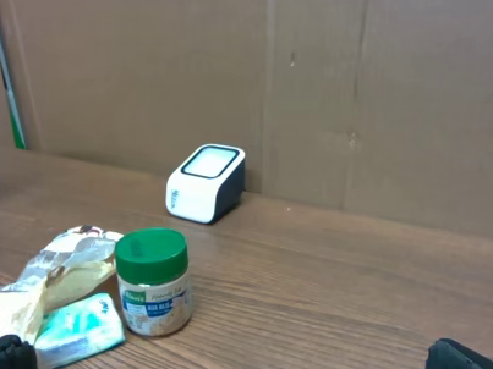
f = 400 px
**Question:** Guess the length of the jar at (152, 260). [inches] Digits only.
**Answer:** 4.0

